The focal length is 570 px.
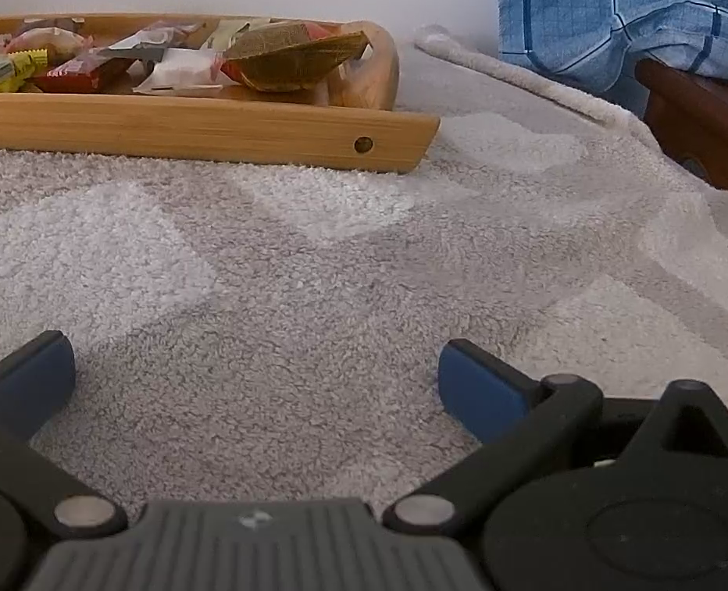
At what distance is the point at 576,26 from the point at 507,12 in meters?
0.079

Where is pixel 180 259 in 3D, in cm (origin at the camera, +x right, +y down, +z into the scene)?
(-6.0, -1.1, 18.5)

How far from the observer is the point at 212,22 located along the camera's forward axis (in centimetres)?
41.7

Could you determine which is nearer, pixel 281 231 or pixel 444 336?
pixel 444 336

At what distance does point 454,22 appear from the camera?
635 millimetres

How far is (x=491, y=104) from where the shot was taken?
1.268 feet

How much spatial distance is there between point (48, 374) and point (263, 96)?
0.214 metres

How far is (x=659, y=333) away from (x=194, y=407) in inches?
6.27

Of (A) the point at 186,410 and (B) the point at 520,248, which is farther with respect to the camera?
(B) the point at 520,248

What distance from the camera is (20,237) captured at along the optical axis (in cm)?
18.0

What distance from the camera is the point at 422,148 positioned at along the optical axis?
0.245m

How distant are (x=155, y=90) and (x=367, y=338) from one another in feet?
0.605

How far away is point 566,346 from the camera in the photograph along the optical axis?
7.10 inches

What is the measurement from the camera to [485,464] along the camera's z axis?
73 millimetres

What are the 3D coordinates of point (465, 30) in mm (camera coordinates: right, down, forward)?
(131, -309, 642)

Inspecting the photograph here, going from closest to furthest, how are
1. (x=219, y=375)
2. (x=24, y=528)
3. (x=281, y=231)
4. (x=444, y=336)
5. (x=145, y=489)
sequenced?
(x=24, y=528), (x=145, y=489), (x=219, y=375), (x=444, y=336), (x=281, y=231)

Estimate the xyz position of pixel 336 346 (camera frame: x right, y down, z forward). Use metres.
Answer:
(-0.008, 0.014, 0.166)

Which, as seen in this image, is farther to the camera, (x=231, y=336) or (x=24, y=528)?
(x=231, y=336)

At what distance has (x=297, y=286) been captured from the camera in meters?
0.184

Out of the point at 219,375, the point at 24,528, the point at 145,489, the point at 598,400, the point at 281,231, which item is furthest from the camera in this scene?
the point at 281,231

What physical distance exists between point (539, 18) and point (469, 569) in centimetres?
63.9

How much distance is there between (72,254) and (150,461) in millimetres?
88

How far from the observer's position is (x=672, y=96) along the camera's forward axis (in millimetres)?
490
